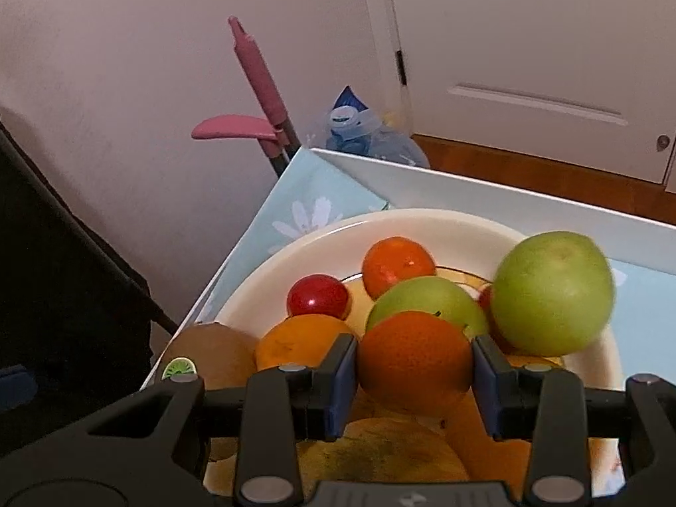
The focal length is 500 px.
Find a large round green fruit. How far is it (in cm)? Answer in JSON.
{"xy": [553, 286], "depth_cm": 18.5}
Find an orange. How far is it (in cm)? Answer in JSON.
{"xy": [416, 367], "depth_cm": 12.4}
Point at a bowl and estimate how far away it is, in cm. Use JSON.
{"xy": [468, 247], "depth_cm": 26.7}
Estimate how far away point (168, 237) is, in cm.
79.5
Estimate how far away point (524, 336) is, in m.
0.194
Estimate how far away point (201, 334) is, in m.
0.202
